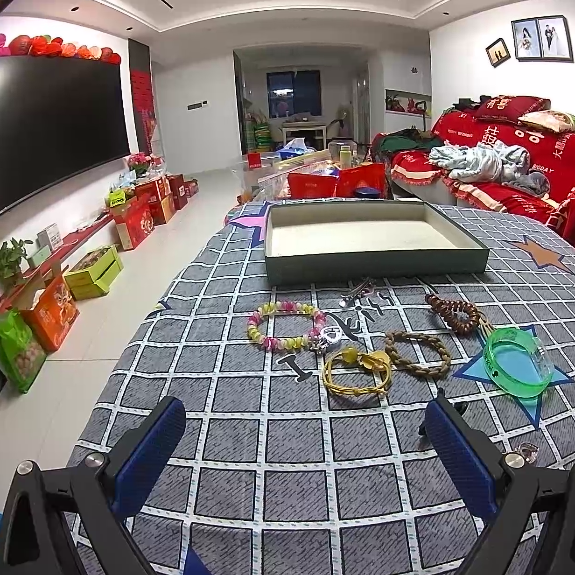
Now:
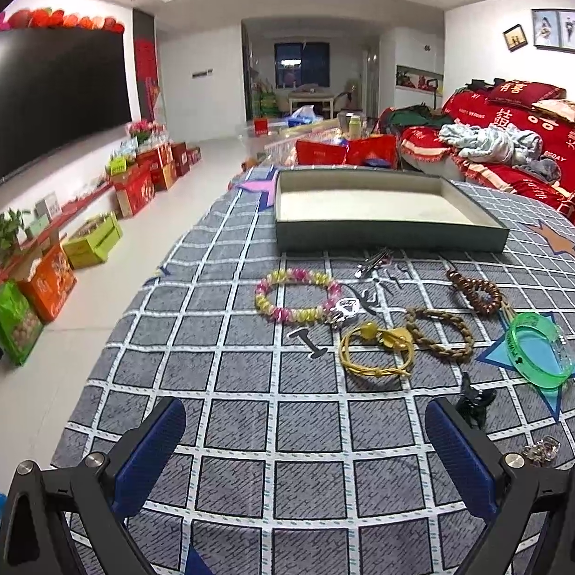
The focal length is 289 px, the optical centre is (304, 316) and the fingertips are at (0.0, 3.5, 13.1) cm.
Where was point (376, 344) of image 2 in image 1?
[357, 366]
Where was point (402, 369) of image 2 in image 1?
[380, 388]
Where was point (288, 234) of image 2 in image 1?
[278, 268]
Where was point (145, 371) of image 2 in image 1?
[150, 395]
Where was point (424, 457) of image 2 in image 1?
[400, 465]
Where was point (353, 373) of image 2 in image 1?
[334, 393]
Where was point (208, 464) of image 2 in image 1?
[206, 474]
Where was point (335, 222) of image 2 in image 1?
[322, 255]
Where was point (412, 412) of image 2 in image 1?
[390, 426]
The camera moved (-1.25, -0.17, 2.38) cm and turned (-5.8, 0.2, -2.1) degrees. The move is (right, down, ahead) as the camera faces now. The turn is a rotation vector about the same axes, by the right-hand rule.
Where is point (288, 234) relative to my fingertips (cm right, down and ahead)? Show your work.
Same point in image 1: (278, 268)
Lens distortion: small
Without the rotation = (278, 268) rotated by (5.8, -0.2, 2.1) degrees = (279, 236)
Parallax in x = 279 - 288 = -9 px, too small to triangulate
Estimated depth ≈ 28.3 cm
Right of the camera ≈ -1.7 cm
Down from the camera ≈ -8.3 cm
From the fingertips = (right, down, depth) - fingertips = (-1.7, -8.3, 28.3) - (0.0, 3.5, 13.1) = (-1.7, -11.8, 15.2) cm
Between the fingers? no
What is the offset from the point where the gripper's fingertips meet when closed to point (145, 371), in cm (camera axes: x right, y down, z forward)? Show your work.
Same point in image 1: (150, 395)
Lens distortion: too large to triangulate
Estimated depth ≈ 18.9 cm
Right of the camera ≈ -11.9 cm
Down from the camera ≈ 4.1 cm
From the fingertips = (right, down, depth) - fingertips = (-11.9, 4.1, 18.9) - (0.0, 3.5, 13.1) = (-11.9, 0.6, 5.8) cm
Between the fingers? no
